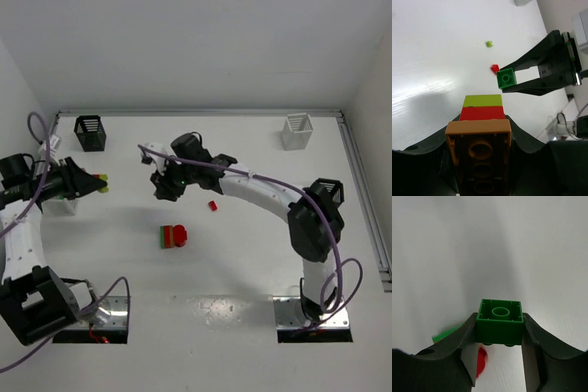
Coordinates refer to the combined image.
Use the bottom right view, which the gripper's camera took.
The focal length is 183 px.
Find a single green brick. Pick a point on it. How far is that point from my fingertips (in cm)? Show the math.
Where the fingertips would meet: pixel (500, 317), depth ≈ 14.9 cm
Single green brick: pixel (500, 321), depth ≈ 11.8 cm
Ahead = object depth - fingertip depth = 11.8 - 14.9 = -3.1 cm
Right of the fingertips ≈ 0.1 cm
Down from the fingertips ≈ -0.1 cm
Total distance = √(ahead² + right² + down²) = √((-3.1)² + 0.1² + (-0.1)²) = 3.1 cm
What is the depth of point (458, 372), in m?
0.070
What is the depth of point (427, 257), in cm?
30.8
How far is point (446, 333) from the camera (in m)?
0.283
